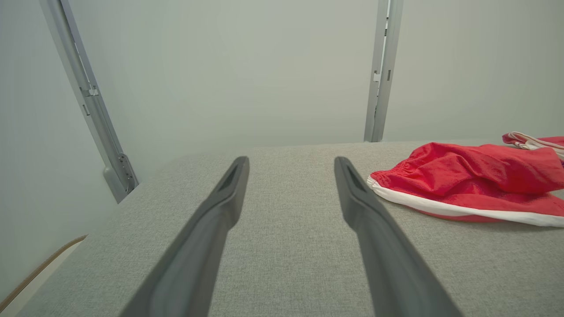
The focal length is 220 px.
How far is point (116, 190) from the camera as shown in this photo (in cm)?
76.6

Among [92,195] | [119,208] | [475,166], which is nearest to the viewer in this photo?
[475,166]

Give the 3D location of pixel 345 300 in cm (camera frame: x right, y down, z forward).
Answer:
(6.1, 14.4, 20.4)

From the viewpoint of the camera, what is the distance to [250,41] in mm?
692

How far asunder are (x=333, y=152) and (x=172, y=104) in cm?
61.8

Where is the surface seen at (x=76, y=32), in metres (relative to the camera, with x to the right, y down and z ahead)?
(-0.660, -0.383, 0.652)

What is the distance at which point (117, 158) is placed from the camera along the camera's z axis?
84.3 centimetres

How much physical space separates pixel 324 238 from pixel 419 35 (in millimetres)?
747

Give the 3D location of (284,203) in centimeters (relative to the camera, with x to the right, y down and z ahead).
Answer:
(0.4, 7.8, 32.4)

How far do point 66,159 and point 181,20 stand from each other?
53.3 centimetres

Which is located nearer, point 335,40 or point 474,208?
point 474,208

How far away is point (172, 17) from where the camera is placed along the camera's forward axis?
2.156ft

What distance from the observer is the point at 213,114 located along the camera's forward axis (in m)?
0.80

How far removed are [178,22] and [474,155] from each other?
81.2 centimetres

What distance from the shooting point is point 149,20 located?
2.157 feet

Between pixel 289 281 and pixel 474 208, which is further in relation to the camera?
pixel 474 208

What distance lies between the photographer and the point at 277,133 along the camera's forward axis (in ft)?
2.72

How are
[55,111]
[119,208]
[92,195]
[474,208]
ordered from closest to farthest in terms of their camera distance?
1. [474,208]
2. [119,208]
3. [55,111]
4. [92,195]

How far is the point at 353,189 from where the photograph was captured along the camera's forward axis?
0.08m

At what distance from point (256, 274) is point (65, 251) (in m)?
0.64

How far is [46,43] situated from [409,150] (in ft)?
3.12

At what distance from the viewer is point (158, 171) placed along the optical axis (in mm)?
482
